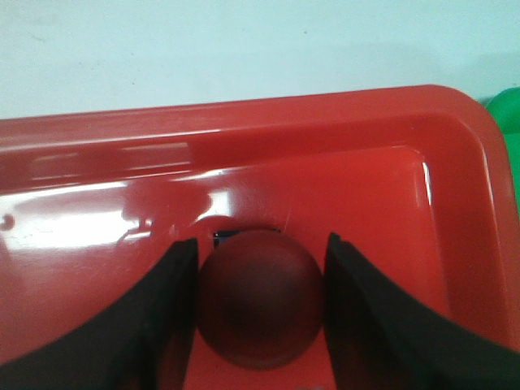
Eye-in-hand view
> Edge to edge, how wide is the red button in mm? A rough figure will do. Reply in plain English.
36 mm, roughly.
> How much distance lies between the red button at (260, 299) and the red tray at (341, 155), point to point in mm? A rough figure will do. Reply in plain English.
They're about 116 mm apart.
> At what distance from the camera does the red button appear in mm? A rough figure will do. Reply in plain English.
Its depth is about 107 mm.
